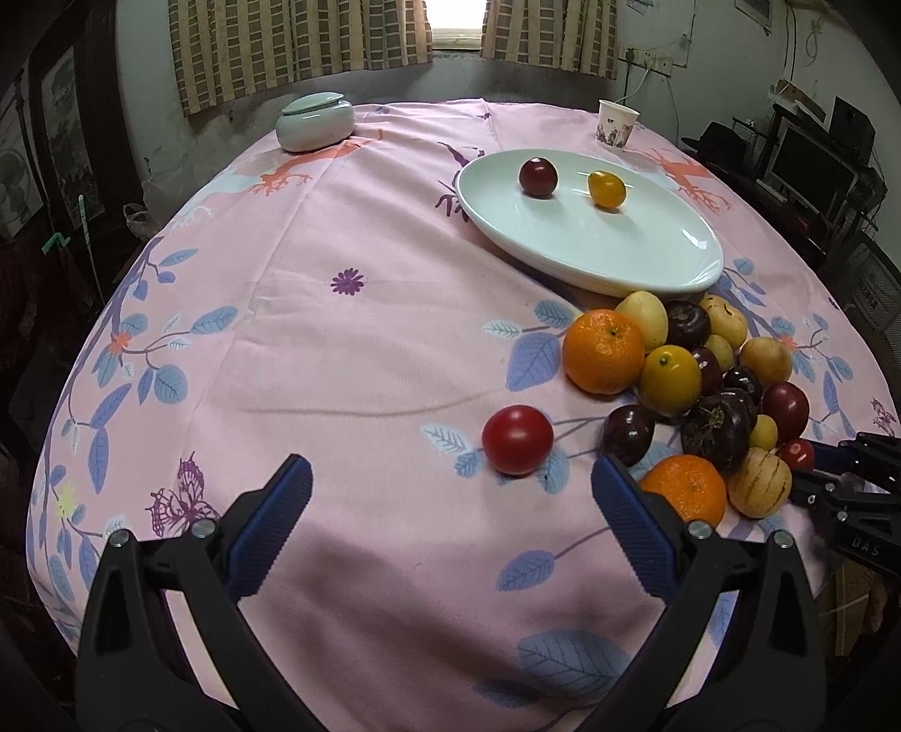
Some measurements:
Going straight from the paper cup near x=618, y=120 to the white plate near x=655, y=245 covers 12.9 inches.
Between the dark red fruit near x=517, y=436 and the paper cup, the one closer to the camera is the dark red fruit.
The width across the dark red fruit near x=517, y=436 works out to 1.3 inches.
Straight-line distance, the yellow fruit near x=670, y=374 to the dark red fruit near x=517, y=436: 3.4 inches.
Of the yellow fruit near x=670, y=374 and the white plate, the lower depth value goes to the yellow fruit.
